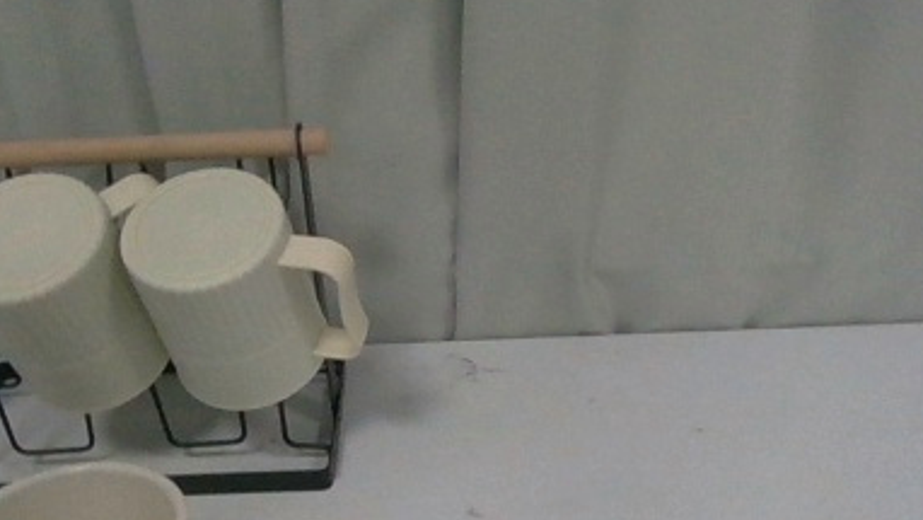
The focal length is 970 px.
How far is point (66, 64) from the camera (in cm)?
50.5
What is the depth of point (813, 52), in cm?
52.0
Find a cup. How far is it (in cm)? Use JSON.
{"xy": [218, 264], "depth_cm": 41.6}
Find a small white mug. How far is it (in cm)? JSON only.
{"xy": [30, 252], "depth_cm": 41.9}
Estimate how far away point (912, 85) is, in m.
0.53
